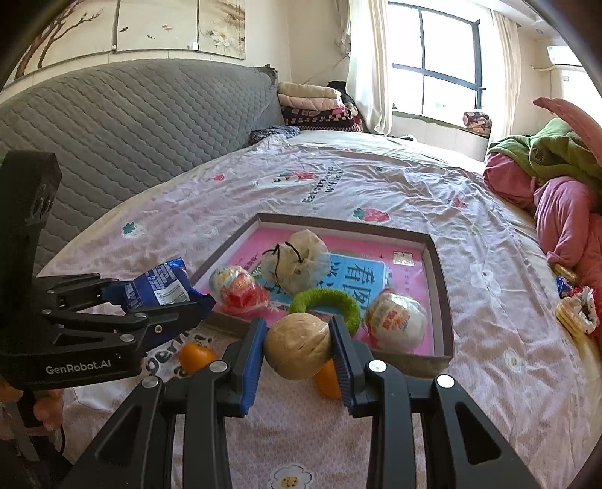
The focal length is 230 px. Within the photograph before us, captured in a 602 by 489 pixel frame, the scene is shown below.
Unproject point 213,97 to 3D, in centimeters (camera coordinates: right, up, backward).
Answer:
(-43.2, 84.1, -88.6)

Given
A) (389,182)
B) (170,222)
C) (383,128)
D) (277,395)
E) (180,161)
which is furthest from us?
(383,128)

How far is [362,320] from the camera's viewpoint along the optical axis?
9.48 inches

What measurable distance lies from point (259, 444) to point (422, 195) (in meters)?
0.613

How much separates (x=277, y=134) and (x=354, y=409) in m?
1.136

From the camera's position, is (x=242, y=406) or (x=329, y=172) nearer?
(x=242, y=406)

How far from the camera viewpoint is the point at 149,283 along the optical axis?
0.480 ft

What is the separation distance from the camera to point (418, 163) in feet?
2.390

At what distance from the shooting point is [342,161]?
0.732m

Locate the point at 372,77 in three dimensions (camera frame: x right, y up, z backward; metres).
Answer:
(0.789, 1.990, -1.783)

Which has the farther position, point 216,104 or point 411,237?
point 216,104

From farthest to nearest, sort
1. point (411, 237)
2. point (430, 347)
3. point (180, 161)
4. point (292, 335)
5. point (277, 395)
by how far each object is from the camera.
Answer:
point (180, 161)
point (411, 237)
point (430, 347)
point (277, 395)
point (292, 335)

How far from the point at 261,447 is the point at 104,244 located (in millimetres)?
507

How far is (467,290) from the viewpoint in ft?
0.872

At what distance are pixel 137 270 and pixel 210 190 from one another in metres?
0.319

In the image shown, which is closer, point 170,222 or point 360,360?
point 360,360

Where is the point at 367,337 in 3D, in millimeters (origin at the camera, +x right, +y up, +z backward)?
(70, -76, -221)

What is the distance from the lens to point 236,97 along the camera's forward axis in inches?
41.40

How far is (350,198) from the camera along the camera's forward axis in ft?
1.660

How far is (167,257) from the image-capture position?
13.91 inches

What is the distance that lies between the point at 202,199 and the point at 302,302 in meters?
0.427

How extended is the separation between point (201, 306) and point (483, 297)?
0.336 metres

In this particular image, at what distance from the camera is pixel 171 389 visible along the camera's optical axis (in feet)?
0.218
